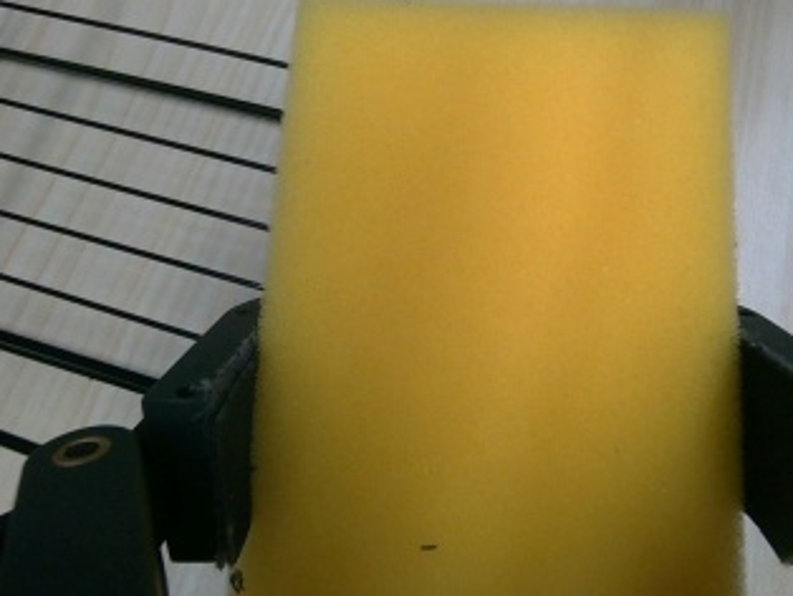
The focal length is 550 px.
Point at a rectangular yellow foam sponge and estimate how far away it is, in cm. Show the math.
Pixel: (498, 410)
Opposite edges: (266, 296), (733, 296)
Size in the image = 733 − 266 = 467 px
Real size ≈ 6.8 cm
Distance = focal length × real size ÷ size in the image = 550 × 6.8 ÷ 467 = 8.0 cm
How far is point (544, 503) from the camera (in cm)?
7.4
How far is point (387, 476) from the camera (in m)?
0.075
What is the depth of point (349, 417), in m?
0.076
